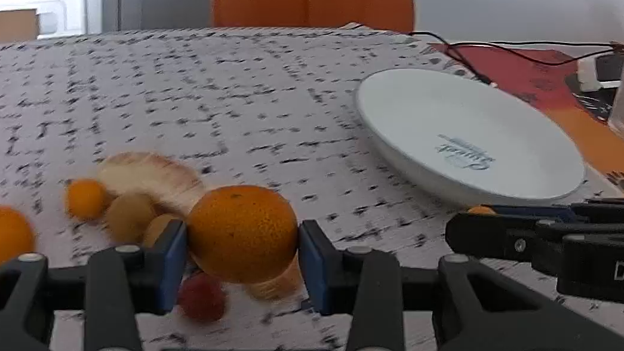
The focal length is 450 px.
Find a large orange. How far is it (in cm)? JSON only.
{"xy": [241, 231], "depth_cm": 13.6}
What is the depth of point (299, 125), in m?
0.364
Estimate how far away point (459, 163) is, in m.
0.332
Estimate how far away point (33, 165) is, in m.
0.274
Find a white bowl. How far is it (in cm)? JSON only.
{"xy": [463, 139], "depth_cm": 36.6}
